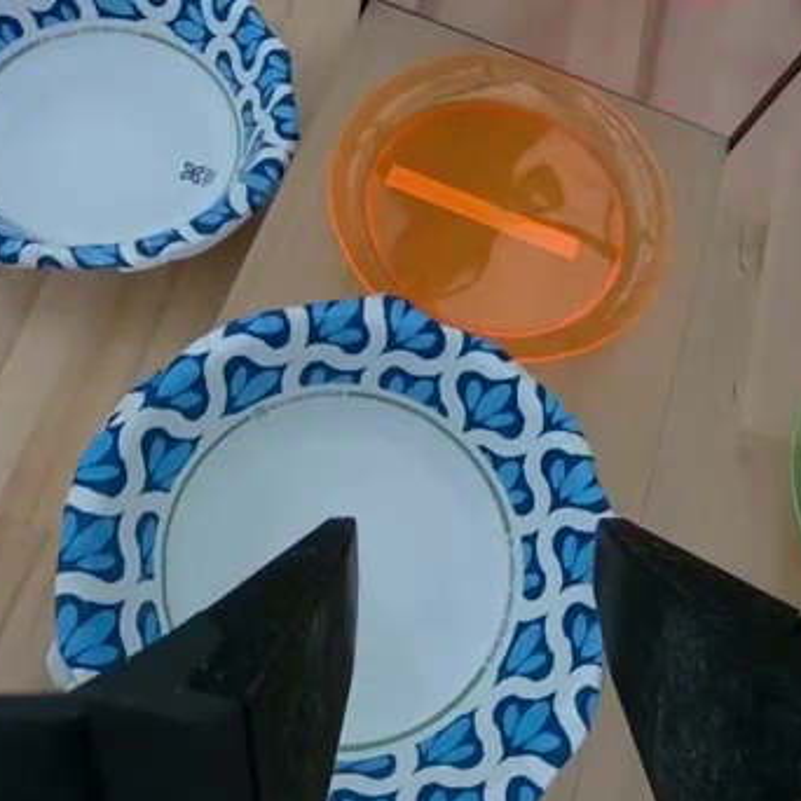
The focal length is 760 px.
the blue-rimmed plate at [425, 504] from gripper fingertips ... 17.7 centimetres.
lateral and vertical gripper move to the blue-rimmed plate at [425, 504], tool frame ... Left by 0.9 centimetres, down by 6.9 centimetres.
